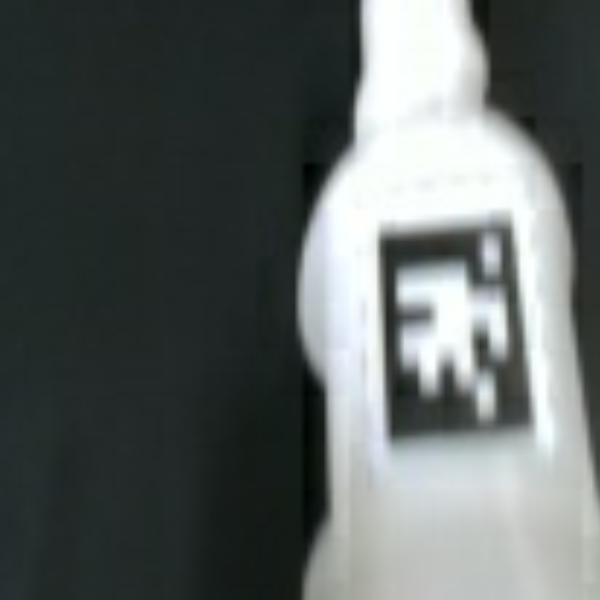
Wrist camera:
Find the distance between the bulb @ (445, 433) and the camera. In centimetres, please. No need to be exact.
Roughly 12 cm from the viewpoint.
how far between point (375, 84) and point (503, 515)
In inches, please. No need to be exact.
It comes to 2 in.
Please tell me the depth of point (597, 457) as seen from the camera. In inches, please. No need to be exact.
Maybe 7 in.
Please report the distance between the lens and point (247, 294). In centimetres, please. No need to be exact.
Close to 17 cm.
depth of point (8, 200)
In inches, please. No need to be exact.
About 7 in.
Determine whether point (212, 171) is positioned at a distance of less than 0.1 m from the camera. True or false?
False
